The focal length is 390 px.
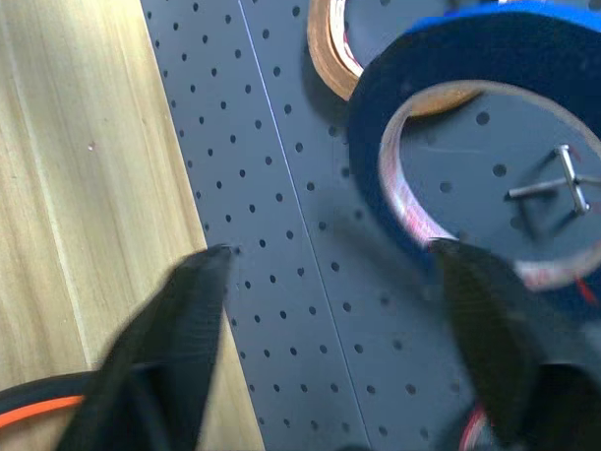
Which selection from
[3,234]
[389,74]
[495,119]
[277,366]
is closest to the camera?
[389,74]

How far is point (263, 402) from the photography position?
0.883ft

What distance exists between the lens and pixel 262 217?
0.813ft

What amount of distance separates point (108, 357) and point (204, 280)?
0.078 feet

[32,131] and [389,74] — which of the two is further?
[32,131]

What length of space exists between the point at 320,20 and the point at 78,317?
0.684 ft

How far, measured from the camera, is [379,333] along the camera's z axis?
21.4cm

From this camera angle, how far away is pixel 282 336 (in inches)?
9.96

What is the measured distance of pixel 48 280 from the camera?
21.0 centimetres

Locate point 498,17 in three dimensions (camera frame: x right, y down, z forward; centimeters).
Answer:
(4.8, -5.1, 9.3)

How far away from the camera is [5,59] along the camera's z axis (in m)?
0.220

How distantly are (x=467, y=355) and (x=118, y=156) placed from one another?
0.825 feet

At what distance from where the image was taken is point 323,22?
19.3cm

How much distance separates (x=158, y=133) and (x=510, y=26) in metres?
0.251

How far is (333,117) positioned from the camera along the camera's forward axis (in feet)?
0.679

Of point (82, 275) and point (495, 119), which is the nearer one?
point (495, 119)

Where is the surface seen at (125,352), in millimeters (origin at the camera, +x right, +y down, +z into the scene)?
(-31, 22, 68)

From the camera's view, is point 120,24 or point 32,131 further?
point 120,24

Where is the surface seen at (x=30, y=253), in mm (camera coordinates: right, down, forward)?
(-147, 15, 206)

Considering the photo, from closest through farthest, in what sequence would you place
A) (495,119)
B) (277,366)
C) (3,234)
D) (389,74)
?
(389,74) → (495,119) → (3,234) → (277,366)

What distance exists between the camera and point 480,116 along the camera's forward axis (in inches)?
6.60

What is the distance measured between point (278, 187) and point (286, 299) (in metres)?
0.071

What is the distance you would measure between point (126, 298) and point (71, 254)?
0.140 feet
